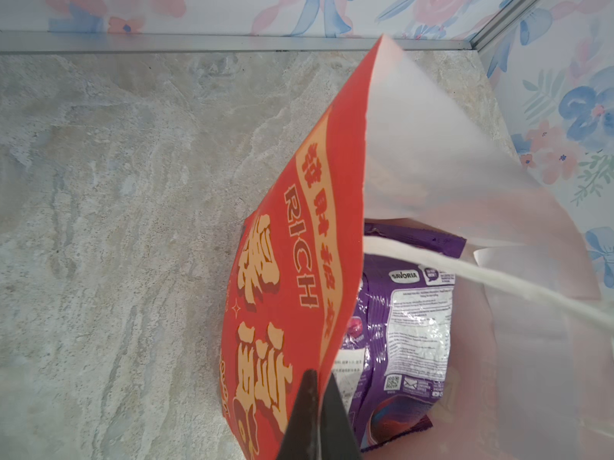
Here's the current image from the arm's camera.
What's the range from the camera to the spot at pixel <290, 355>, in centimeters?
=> 10.3
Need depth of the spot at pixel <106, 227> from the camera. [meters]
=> 0.282
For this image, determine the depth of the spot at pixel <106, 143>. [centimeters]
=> 29.8
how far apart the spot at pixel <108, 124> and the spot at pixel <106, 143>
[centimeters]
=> 2.2
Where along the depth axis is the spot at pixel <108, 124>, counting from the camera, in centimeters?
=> 30.2
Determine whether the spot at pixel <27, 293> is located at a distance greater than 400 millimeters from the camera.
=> No.
